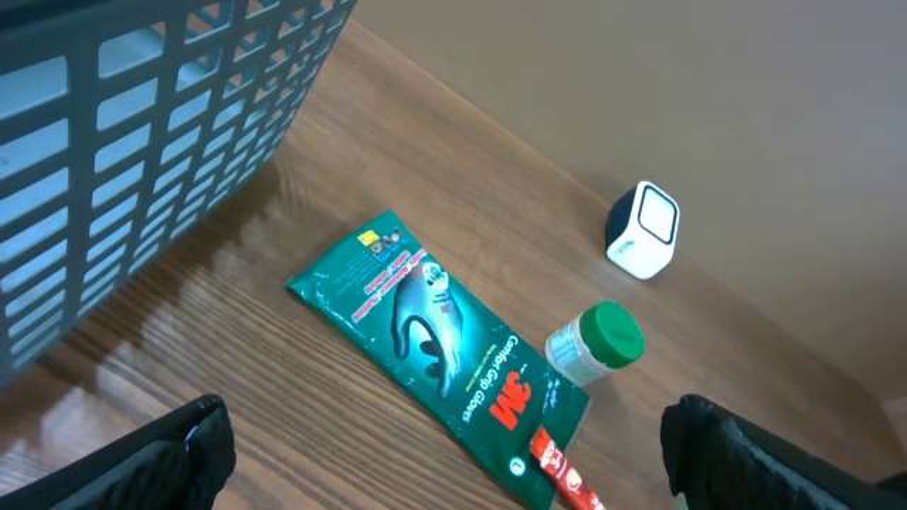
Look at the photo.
Q: Which half of the picture (left or right) would you mask so that the grey grid stays visible? Answer in JSON.
A: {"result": "right"}
Q: Does moving the grey grid rightward, as the camera sees it, eat into the gap between it and the pack? Answer in JSON.
A: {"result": "yes"}
Q: Making a collage where they overlap and the real depth order is kept, which of the bottle at (597, 344) or the grey grid goes behind? Answer in JSON.
A: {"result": "the bottle"}
Q: If this photo were printed on thin paper and viewed from the front, which side would the bottle at (597, 344) be on, right or left? Answer in JSON.
A: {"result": "right"}
